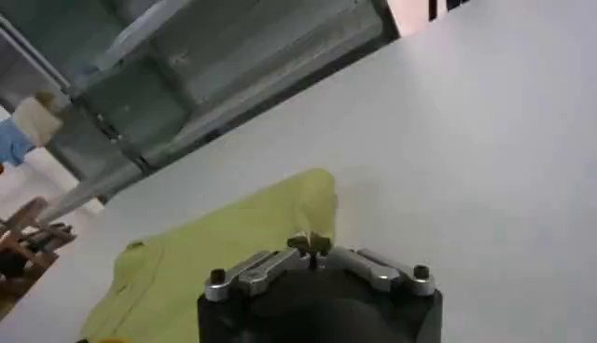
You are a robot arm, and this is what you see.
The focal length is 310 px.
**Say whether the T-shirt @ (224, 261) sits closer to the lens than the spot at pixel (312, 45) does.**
yes

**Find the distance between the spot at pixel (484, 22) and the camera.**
about 36.9 centimetres

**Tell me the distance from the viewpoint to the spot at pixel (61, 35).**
about 115.6 centimetres

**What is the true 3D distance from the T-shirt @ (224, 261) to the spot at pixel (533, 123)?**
about 28.1 centimetres

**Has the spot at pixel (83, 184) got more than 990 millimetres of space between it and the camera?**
yes

